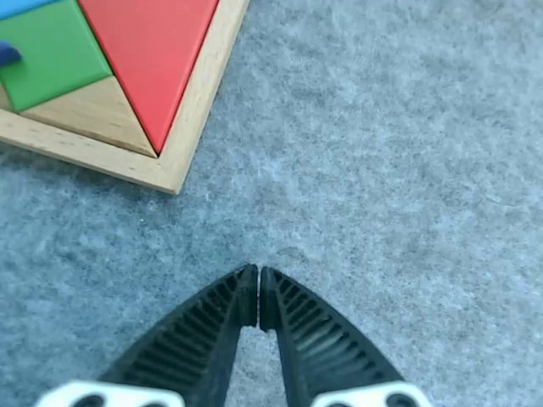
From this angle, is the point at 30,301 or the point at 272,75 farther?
the point at 272,75

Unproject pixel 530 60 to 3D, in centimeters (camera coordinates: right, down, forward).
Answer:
(11.6, -6.6, 17.7)

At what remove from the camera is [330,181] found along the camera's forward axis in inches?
5.97

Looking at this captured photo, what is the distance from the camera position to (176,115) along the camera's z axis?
0.138 meters

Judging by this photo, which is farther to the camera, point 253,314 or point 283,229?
point 283,229

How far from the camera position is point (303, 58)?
161mm

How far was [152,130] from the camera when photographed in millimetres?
135

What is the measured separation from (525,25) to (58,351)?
0.781 ft

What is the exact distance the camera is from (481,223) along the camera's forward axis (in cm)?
15.7

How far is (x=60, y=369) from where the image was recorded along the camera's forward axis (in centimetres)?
12.5

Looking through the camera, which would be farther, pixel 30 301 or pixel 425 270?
pixel 425 270

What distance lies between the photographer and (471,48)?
0.174 metres

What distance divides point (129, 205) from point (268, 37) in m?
0.089

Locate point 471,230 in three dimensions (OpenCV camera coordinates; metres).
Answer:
(0.077, 0.011, 0.156)

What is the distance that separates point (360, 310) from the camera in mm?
144

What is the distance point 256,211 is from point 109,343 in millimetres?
67

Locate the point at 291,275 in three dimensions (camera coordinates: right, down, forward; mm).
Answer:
(4, 27, 142)

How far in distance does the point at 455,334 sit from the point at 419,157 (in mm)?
71

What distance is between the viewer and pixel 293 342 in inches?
3.56

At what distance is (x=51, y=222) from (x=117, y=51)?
0.065 m
